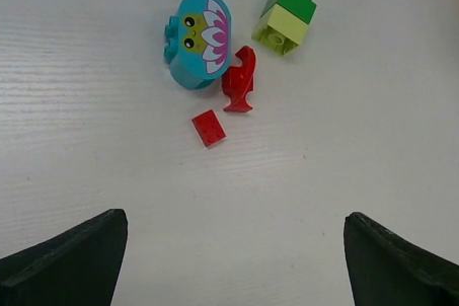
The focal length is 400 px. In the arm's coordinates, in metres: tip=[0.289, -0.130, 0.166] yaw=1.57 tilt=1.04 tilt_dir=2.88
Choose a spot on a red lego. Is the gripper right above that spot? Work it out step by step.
Red lego: pixel (238, 77)
Where the gripper would land: (155, 216)
Offset right in the picture ≈ 0.055 m
Offset up in the picture ≈ 0.104 m
Picture right, in the arm's axes = (cos(yaw), sin(yaw)) = (cos(1.57), sin(1.57)) = (0.001, 1.000)
Picture up, in the arm's axes = (-sin(yaw), cos(yaw)) = (-1.000, 0.001)
Move = offset right × picture right + offset up × picture up = 0.055 × (0.001, 1.000) + 0.104 × (-1.000, 0.001) = (-0.104, 0.055) m
New position = tip + move = (0.289, -0.130) + (-0.104, 0.055) = (0.185, -0.075) m
Distance to move = √((-0.104)² + 0.055²) = 0.118 m
Lined up (within 0.02 m)? 0.118 ≥ 0.02, so no
